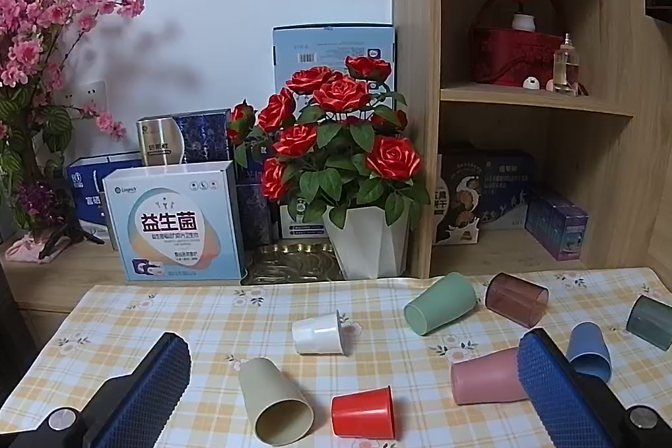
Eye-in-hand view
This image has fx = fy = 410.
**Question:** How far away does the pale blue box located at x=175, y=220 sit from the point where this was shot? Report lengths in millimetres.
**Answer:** 760 millimetres

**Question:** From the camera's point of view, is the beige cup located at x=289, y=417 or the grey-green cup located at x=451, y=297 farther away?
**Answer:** the grey-green cup

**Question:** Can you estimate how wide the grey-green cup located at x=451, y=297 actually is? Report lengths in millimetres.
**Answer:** 64 millimetres

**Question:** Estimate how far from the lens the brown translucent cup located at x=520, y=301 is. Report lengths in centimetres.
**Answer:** 61.0 centimetres

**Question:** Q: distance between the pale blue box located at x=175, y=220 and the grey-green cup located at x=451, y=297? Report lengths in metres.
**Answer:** 0.540 metres

